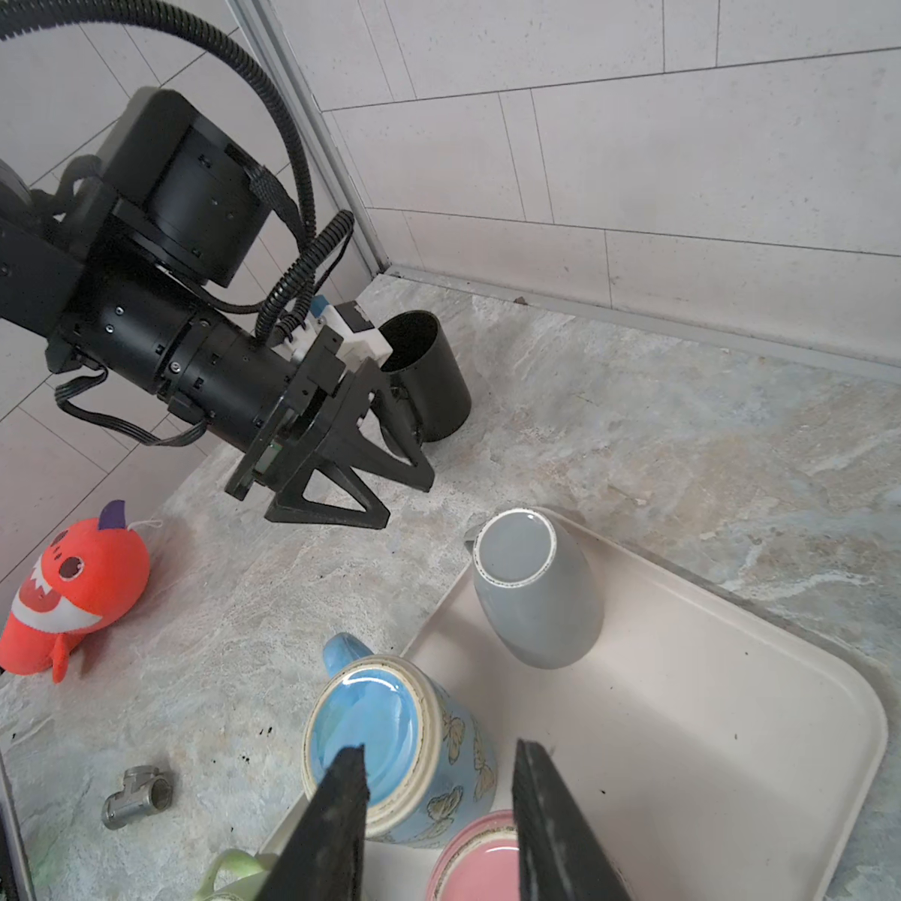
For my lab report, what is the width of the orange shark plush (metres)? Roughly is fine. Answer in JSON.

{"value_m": 0.09}

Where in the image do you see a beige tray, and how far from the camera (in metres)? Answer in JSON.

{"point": [718, 703], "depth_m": 0.31}

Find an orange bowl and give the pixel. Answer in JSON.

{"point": null}

